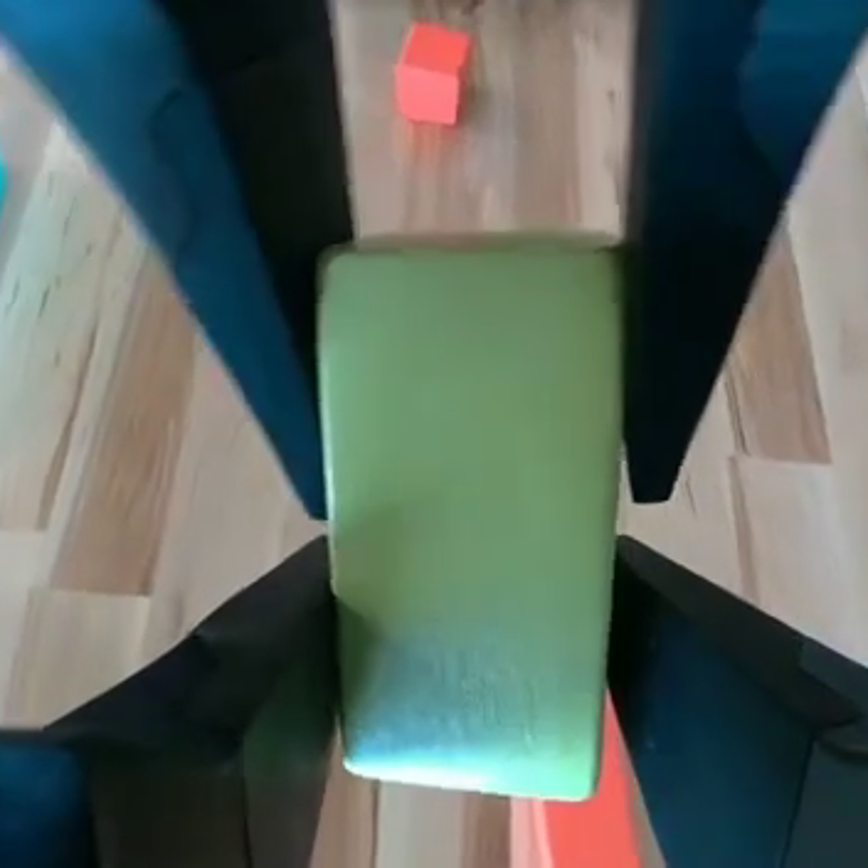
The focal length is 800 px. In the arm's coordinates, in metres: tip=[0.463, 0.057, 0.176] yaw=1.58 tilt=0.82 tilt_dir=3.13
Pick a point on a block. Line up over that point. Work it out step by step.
Block: at (474, 504)
Spot straight below the gripper: (481, 578)
Gap right in the picture ~ -0.004 m
Gap up in the picture ~ -0.003 m
Picture right, in the arm's axes = (cos(yaw), sin(yaw)) = (cos(1.58), sin(1.58)) = (-0.009, 1.000)
Picture up, in the arm's axes = (-sin(yaw), cos(yaw)) = (-1.000, -0.009)
Move = gap right * picture right + gap up * picture up = -0.004 * (-0.009, 1.000) + (-0.003) * (-1.000, -0.009) = (0.003, -0.004) m
Goal = tip + move = (0.463, 0.057) + (0.003, -0.004) = (0.466, 0.053) m
Length of the move = sqrt(0.003**2 + (-0.004)**2) = 0.005 m
Already lined up (within 0.02 m)? 0.005 < 0.02, so yes
